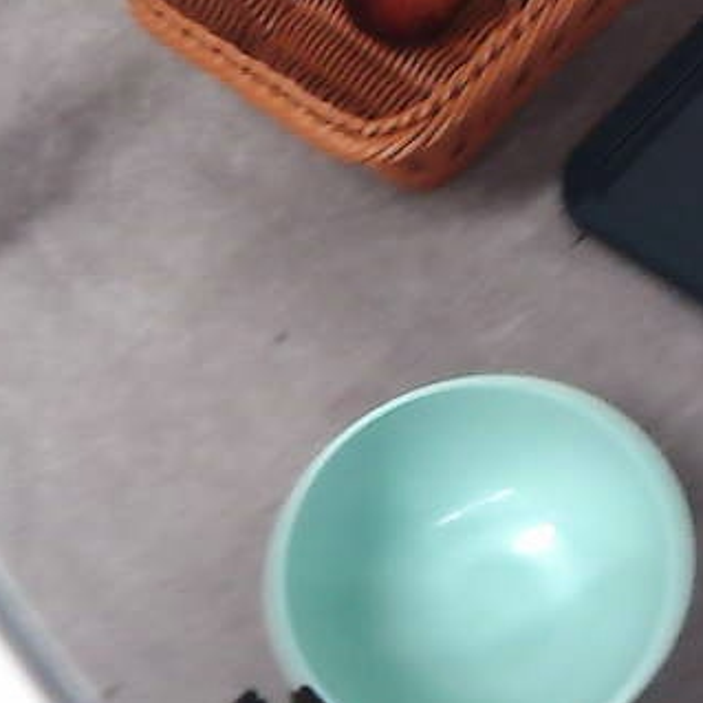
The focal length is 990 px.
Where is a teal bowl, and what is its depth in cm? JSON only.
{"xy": [483, 558], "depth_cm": 34.3}
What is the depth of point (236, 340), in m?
0.421
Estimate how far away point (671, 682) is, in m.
0.308
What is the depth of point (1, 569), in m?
0.414
